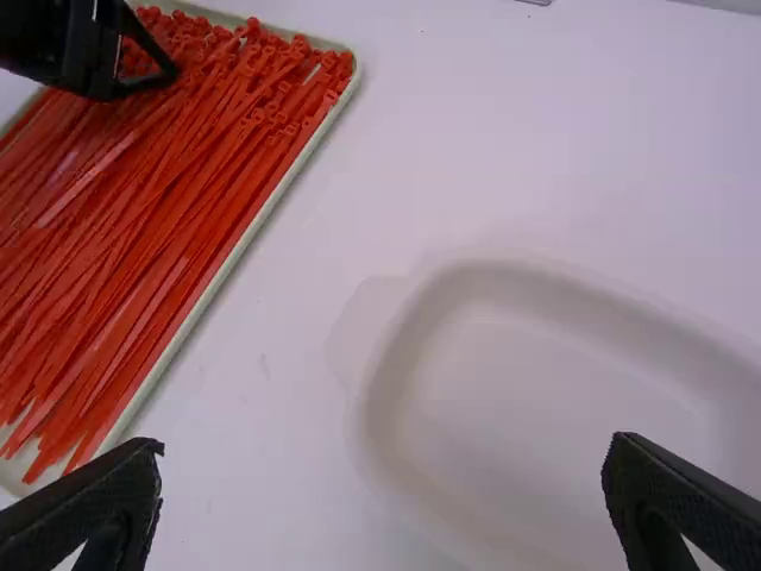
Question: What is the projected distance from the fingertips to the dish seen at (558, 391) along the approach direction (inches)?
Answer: The dish seen at (558, 391): 5.1 in.

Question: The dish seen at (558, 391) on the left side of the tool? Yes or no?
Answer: No

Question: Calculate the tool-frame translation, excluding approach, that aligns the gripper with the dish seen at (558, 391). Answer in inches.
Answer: It's 3.6 in to the right and 3.3 in down in the gripper's frame.

